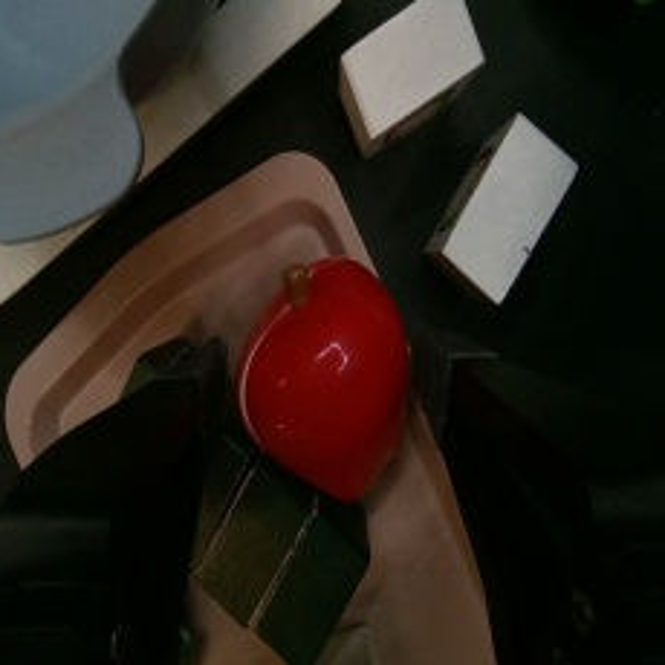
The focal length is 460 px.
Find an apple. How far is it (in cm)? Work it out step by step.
Position in the image: (325, 371)
Edges: (258, 329), (400, 412)
Size in the image = √((400 - 258)² + (412 - 329)²) = 164 px
True size ≈ 4.4 cm
Distance from the camera = focal length × true size / size in the image = 460 × 4.4 / 164 = 12.3 cm
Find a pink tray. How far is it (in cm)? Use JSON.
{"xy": [131, 336], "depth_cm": 17.8}
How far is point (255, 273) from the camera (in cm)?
17.0
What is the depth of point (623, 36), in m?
0.151
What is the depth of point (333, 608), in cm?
13.9
